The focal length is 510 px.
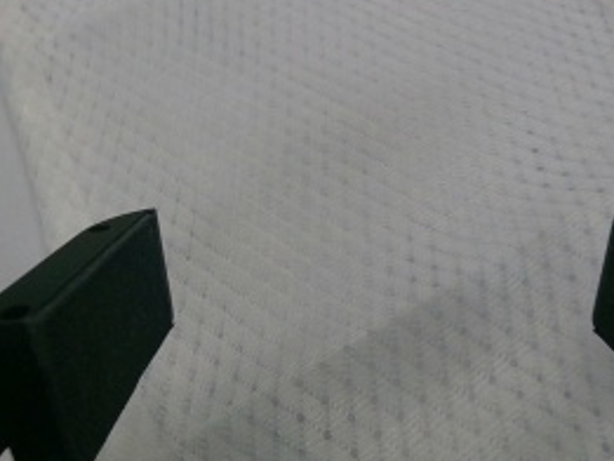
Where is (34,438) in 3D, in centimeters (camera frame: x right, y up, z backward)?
(-3.7, -2.8, -7.0)

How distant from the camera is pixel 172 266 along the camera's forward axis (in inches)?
6.16

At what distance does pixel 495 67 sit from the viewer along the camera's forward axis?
0.18 m

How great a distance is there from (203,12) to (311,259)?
11.2 cm

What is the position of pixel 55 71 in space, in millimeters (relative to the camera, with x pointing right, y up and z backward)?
(-92, 58, -197)

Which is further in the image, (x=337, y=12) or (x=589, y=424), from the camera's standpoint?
(x=337, y=12)

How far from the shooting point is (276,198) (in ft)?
0.53

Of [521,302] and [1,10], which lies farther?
[1,10]

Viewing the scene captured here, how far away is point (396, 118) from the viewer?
0.17m

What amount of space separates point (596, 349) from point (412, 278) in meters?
0.05

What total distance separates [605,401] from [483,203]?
0.06 m

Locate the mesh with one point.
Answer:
(415, 179)

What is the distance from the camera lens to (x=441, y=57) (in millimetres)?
180

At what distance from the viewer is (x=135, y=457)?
13.3cm

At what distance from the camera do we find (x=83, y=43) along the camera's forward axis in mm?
202

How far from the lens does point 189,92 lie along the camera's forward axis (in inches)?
7.30

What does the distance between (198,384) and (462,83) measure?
12.9cm
